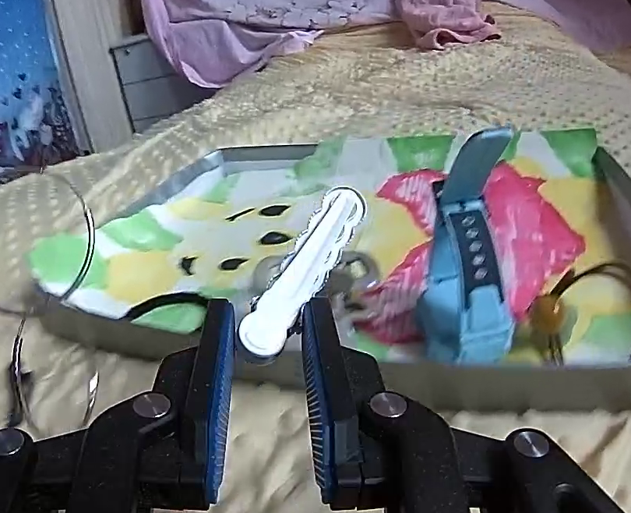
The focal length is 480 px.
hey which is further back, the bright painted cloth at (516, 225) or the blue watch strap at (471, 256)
the bright painted cloth
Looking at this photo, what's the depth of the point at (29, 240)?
around 34.8 centimetres
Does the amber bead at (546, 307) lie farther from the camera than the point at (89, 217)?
no
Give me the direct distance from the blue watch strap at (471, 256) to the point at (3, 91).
around 110.8 centimetres
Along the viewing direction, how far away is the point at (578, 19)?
around 115.9 centimetres
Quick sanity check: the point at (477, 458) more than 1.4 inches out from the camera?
yes
